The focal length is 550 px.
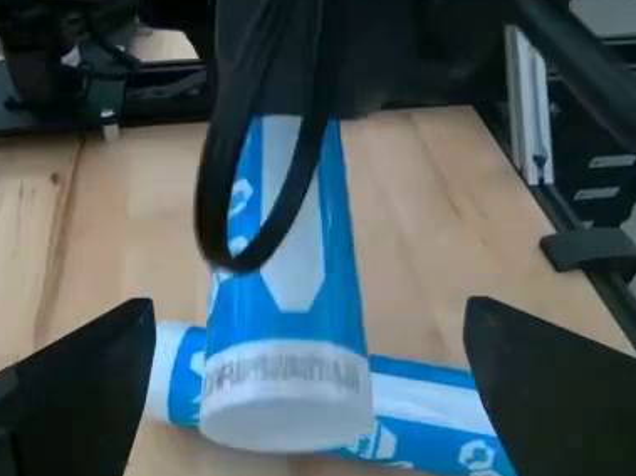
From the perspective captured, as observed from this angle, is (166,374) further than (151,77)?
No

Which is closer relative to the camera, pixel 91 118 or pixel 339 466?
pixel 339 466

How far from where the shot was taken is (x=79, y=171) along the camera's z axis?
15.69 inches

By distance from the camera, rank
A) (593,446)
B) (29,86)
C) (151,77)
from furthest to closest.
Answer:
1. (151,77)
2. (29,86)
3. (593,446)

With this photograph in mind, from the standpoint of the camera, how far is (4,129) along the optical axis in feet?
1.301

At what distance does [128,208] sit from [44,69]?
5.12 inches

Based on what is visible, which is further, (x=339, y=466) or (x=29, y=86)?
(x=29, y=86)

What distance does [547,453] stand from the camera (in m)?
0.085

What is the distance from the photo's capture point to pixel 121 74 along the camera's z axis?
0.446 metres

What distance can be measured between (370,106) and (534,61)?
330 mm

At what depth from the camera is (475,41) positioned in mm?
136

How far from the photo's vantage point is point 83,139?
0.427m

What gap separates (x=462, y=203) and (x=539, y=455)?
1.065ft

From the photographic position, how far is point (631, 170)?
56.9 cm

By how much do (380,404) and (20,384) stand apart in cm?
18.9

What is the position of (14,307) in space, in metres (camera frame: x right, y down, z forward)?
(-0.182, 0.042, 0.309)

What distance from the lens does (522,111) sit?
422mm

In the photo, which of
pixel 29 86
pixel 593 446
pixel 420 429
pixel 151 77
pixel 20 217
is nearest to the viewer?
pixel 593 446

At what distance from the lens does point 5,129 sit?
1.303ft

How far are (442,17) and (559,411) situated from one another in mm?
93

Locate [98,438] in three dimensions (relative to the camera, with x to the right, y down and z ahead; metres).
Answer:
(-0.032, 0.029, 0.077)

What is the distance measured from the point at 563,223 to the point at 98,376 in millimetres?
371

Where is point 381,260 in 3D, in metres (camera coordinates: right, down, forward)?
(0.040, 0.014, 0.356)
